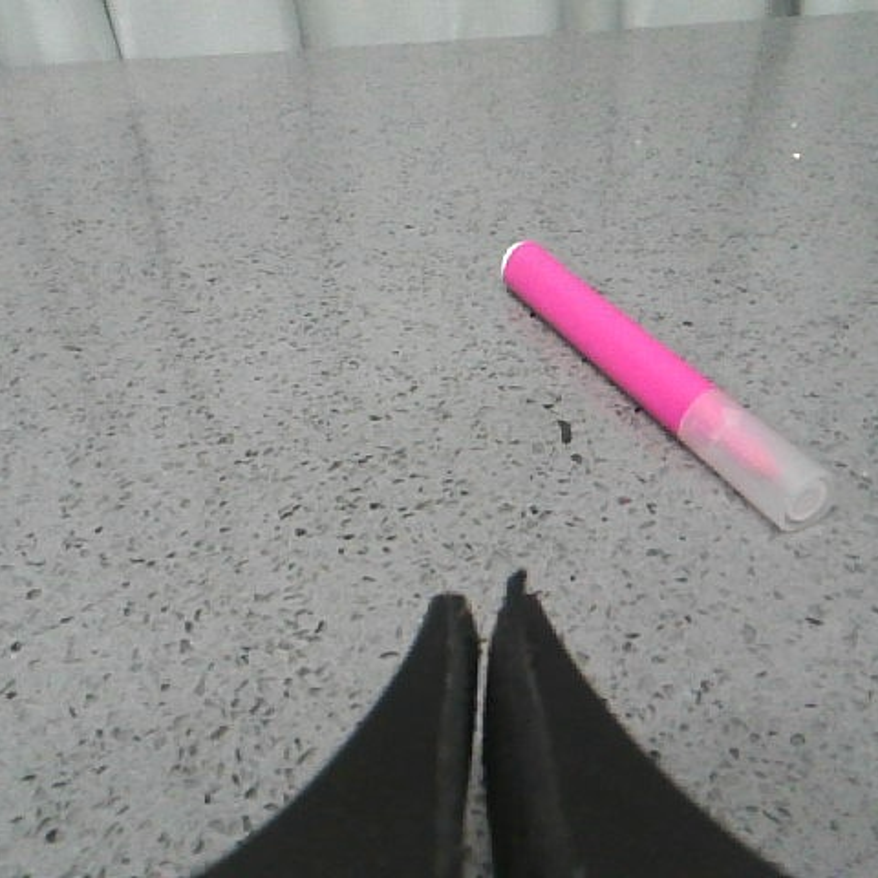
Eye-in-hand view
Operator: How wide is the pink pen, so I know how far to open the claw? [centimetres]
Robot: 1.5 centimeters
